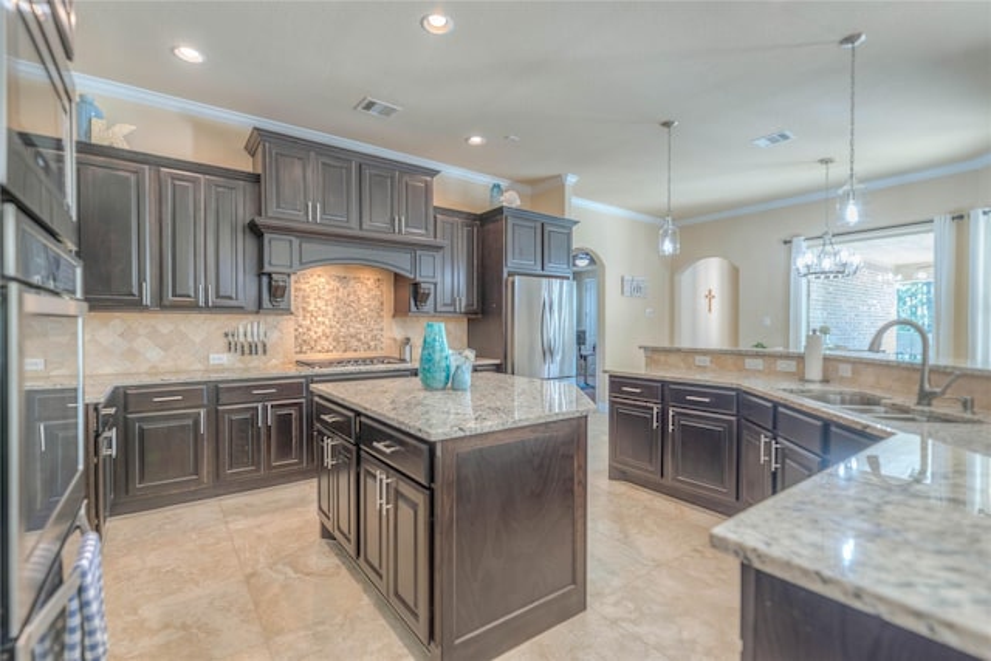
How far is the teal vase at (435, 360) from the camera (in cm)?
237.1
